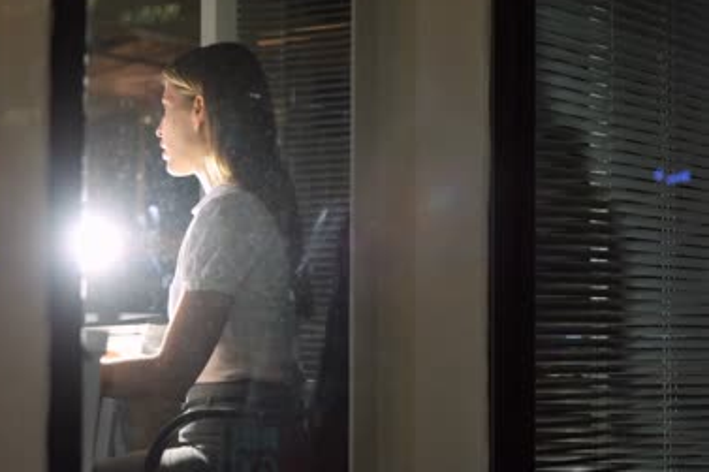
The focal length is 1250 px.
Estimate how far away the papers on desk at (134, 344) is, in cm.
238.8
